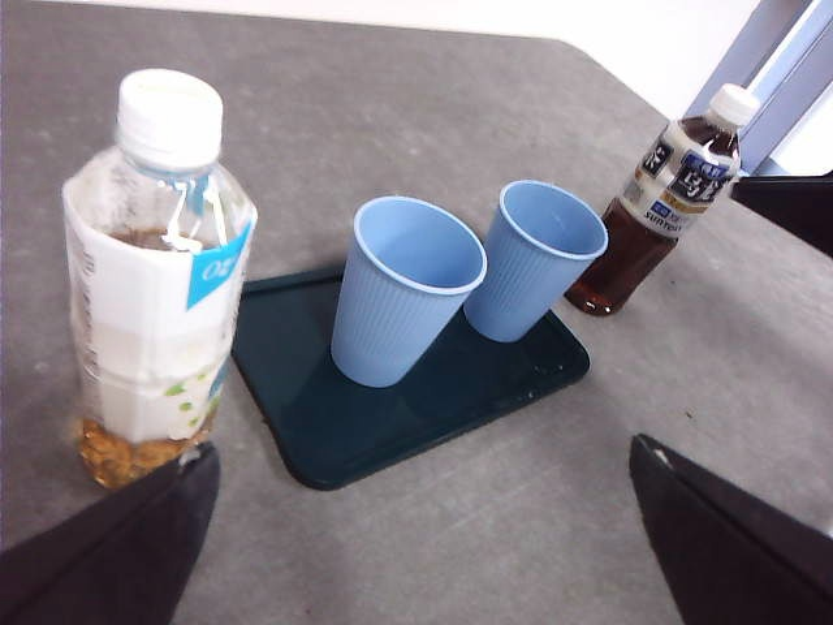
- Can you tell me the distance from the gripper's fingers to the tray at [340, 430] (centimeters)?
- Approximately 25.1cm
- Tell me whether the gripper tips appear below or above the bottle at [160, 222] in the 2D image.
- Below
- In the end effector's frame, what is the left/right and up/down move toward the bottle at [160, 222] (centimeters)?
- Left: 8.7cm, up: 3.1cm
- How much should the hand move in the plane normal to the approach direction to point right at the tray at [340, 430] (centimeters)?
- Left: 5.4cm, down: 12.4cm
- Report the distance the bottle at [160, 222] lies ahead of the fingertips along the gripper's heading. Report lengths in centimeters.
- Approximately 8.6cm
